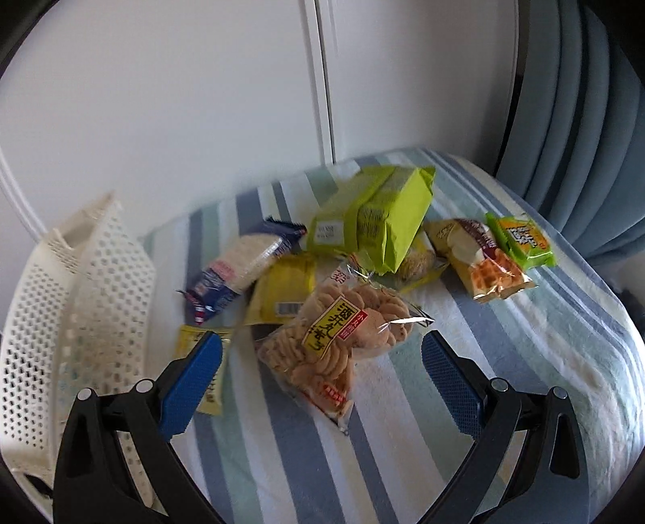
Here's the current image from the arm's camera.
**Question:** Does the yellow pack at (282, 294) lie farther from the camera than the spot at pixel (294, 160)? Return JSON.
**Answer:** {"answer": false}

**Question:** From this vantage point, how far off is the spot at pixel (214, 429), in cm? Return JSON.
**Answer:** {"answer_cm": 13.6}

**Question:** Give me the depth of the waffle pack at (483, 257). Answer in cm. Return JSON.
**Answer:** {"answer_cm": 16.0}

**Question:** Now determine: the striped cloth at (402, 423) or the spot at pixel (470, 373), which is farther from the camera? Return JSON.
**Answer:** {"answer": "striped cloth at (402, 423)"}

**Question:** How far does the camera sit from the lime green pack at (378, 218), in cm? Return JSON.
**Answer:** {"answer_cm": 16.7}

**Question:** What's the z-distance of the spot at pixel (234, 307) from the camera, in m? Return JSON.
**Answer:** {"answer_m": 0.193}

